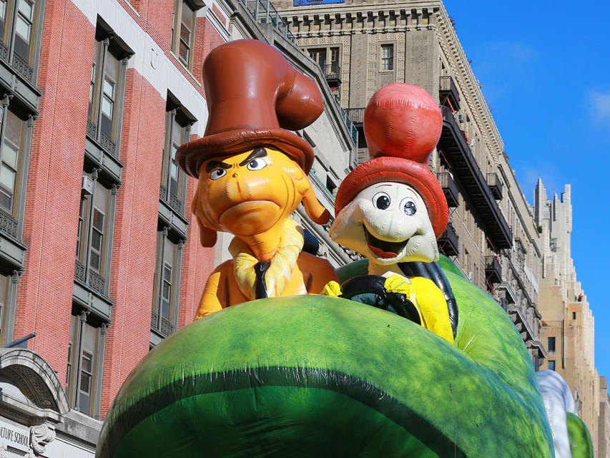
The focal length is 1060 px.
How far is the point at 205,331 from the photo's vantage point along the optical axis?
177 inches

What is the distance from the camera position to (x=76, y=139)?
799 inches

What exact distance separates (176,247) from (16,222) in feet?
22.9

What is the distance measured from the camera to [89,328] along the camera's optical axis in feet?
69.9

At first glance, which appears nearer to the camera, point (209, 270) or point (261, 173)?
point (261, 173)

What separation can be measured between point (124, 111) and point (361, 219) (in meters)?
17.4

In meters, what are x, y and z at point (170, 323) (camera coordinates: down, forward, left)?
(2.17, 24.56, 3.11)

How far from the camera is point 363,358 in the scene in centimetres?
434

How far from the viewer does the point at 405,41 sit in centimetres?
4840

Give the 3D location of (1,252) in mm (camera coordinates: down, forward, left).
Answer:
(394, 18048, 5141)

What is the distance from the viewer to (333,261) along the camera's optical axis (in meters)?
32.6

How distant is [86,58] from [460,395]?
17603mm

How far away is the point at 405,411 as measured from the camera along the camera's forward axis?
434cm

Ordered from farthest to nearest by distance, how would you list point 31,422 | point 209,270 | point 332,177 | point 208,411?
point 332,177, point 209,270, point 31,422, point 208,411

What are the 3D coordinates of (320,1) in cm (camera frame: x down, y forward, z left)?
(-1066, 4984, -74)

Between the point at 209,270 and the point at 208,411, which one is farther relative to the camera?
the point at 209,270

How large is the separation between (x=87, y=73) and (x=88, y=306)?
4.58 meters

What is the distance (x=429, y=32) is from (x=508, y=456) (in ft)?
146

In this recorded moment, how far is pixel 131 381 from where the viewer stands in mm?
4523

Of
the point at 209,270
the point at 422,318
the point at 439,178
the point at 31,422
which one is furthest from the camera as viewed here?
the point at 439,178

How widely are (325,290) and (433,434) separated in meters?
1.52

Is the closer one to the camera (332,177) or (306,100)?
(306,100)

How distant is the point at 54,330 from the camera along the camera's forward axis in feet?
63.3
